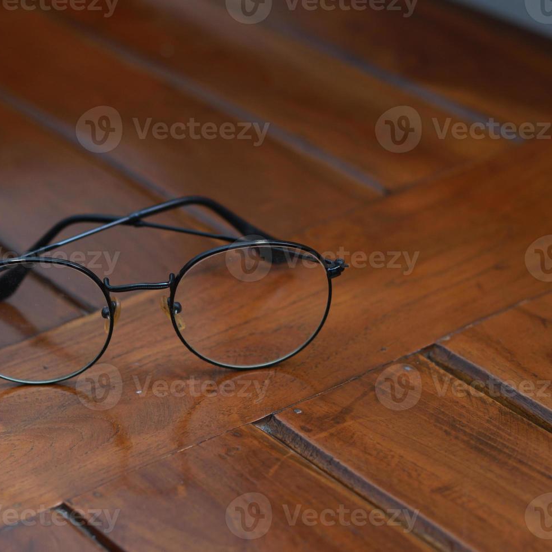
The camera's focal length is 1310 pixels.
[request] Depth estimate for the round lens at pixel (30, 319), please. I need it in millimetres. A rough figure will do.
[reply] 445 mm
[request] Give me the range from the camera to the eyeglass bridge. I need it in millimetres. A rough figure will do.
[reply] 413 mm
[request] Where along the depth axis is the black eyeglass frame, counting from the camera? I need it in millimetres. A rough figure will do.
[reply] 412 mm
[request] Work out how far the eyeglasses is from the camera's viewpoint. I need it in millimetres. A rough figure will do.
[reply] 442 mm
